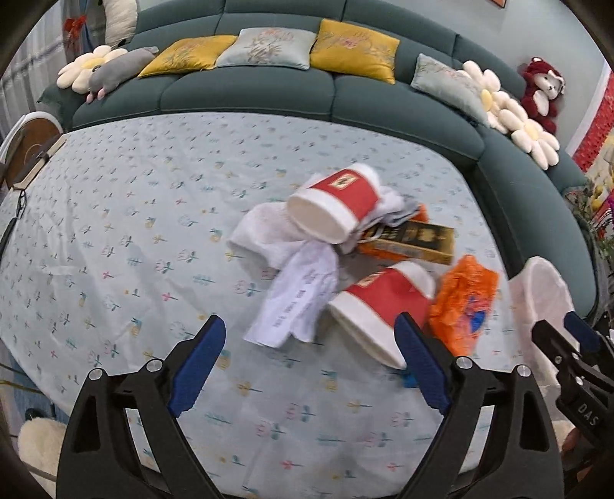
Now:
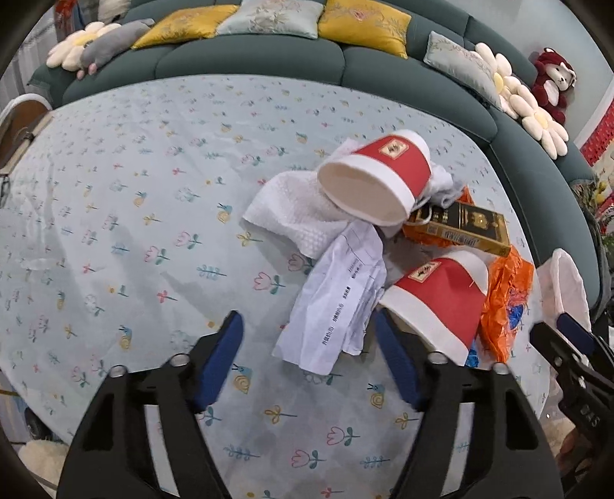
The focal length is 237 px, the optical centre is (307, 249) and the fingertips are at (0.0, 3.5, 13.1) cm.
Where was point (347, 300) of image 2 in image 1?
[301, 300]
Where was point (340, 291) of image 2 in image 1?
[294, 293]
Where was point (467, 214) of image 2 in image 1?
[417, 230]
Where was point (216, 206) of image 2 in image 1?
[210, 230]
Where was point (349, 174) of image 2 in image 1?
[303, 204]
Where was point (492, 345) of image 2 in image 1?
[447, 346]
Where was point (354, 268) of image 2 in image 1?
[309, 276]
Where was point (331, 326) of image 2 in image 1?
[287, 320]
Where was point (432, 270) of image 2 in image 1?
[376, 278]
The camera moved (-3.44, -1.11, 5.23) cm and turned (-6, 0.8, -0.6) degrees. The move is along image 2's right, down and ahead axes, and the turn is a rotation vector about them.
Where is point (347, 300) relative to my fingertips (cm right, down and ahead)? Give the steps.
Match in image 1: (301, 300)
Lens distortion: small
Without the rotation = (301, 300) rotated by (6, -0.8, 0.6) degrees = (297, 274)
Parallax in x = 297 - 347 = -50 px
Pixels from centre = 297 - 307 = -10 px
Depth = (focal length * move right - pixels from centre * move ahead) / parallax = (237 * (-3.44) - (-10) * 5.23) / (-50) = (-815.28 - (-52.3)) / (-50) = -762.98 / (-50) = 15.3 cm
Right of the camera ~ 2.7 cm
Down from the camera ~ 3.4 cm
Offset = (right, down, depth) - fingertips = (2.7, 3.4, 15.3) - (0.0, 3.5, 13.1) = (2.7, -0.1, 2.2) cm
Between the fingers? no
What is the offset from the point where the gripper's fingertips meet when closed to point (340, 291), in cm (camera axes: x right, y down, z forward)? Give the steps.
Match in image 1: (294, 293)
Lens distortion: small
Without the rotation = (294, 293) rotated by (6, -0.8, 0.6) degrees = (291, 268)
Parallax in x = 291 - 340 = -49 px
Pixels from centre = 291 - 307 = -16 px
Depth = (focal length * move right - pixels from centre * move ahead) / parallax = (237 * (-3.44) - (-16) * 5.23) / (-49) = (-815.28 - (-83.68)) / (-49) = -731.6 / (-49) = 14.9 cm
Right of the camera = (x - centre x) * depth / focal length = (340 - 307) * 14.9 / 237 = 2.1 cm
Down from the camera = (y - centre y) * depth / focal length = (291 - 249) * 14.9 / 237 = 2.6 cm
Offset = (right, down, depth) - fingertips = (2.1, 2.6, 14.9) - (0.0, 3.5, 13.1) = (2.1, -0.9, 1.8) cm
Between the fingers? no
